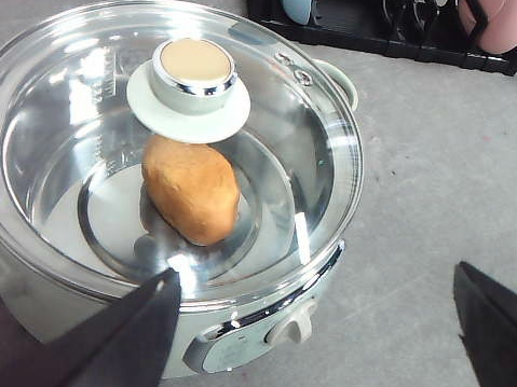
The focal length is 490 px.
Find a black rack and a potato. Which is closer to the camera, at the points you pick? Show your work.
Black rack: at (383, 21), depth: about 69.4 cm
Potato: at (192, 187), depth: about 33.6 cm
Comparison: 33.6 < 69.4
Closer to the camera: potato
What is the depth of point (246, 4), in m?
0.651
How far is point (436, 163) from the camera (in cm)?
58.1
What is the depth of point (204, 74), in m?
0.270
